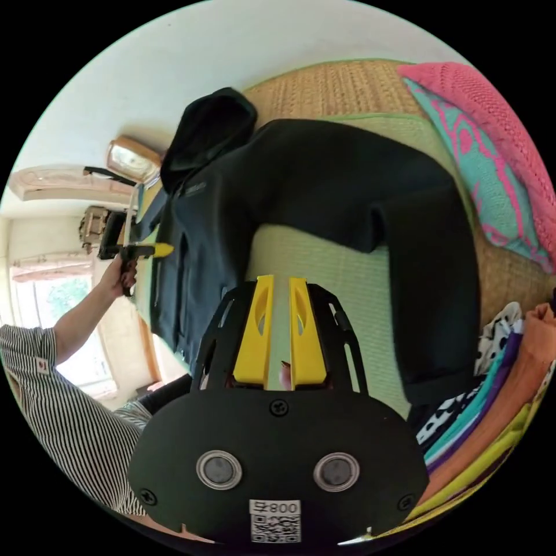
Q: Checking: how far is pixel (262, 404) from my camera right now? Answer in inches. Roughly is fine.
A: Roughly 2in.
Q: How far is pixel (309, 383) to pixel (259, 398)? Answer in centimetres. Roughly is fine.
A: Roughly 2cm.
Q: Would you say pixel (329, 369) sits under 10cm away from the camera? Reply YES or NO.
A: YES.
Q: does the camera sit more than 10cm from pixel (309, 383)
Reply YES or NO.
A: NO.
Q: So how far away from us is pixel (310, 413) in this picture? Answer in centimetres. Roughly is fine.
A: Roughly 4cm.
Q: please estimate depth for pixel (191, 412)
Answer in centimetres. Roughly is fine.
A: Roughly 4cm.
